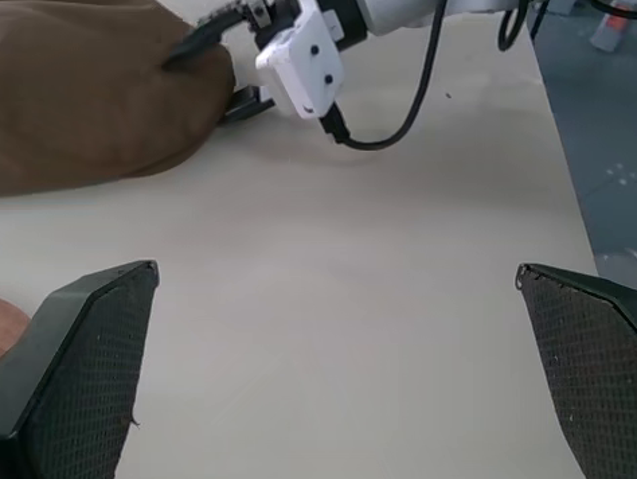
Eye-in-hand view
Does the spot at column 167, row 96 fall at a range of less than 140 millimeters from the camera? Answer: No.
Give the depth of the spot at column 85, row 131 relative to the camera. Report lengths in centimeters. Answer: About 31.9 centimeters.
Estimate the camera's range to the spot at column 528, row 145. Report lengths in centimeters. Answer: About 38.6 centimeters.
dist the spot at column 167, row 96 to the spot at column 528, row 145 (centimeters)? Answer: About 25.4 centimeters.
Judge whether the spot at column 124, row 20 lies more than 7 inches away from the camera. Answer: Yes.
